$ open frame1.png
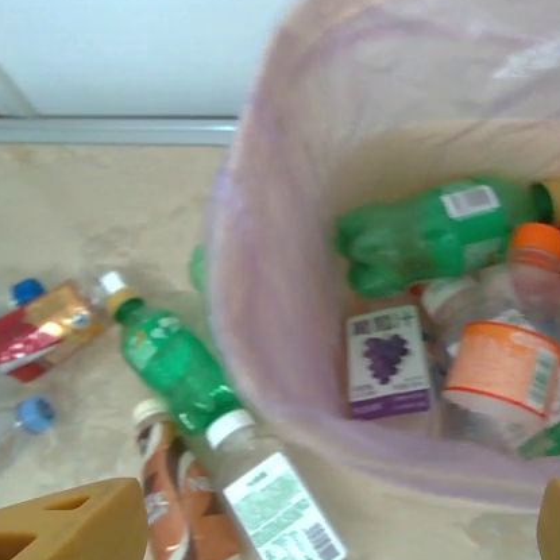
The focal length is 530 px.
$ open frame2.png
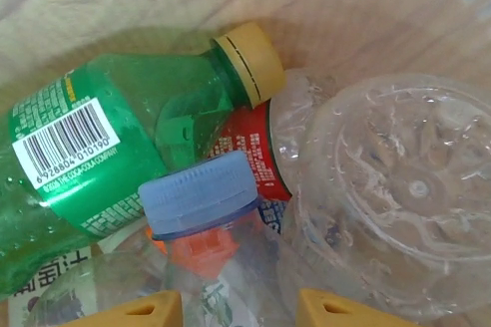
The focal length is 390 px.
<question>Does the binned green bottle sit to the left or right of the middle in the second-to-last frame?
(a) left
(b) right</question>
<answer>b</answer>
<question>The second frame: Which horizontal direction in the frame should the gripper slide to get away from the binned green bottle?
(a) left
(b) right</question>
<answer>b</answer>
